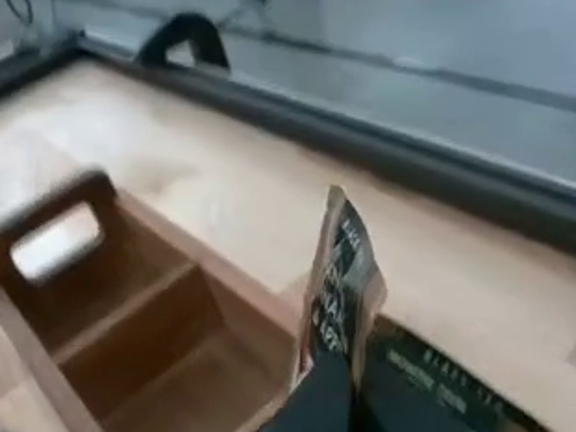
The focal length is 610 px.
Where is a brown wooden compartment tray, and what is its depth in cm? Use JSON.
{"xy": [149, 332], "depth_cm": 23.0}
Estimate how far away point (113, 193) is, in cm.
28.1
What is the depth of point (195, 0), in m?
3.515
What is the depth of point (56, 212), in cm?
26.7
